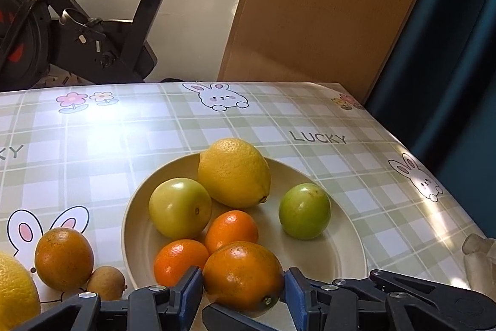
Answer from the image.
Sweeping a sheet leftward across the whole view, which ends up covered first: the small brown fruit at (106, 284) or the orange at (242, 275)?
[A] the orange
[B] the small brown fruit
A
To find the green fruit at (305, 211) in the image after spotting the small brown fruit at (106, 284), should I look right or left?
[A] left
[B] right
B
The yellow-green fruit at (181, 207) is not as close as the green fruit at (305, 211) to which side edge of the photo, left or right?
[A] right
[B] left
A
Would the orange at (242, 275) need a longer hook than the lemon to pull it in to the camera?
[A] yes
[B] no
B
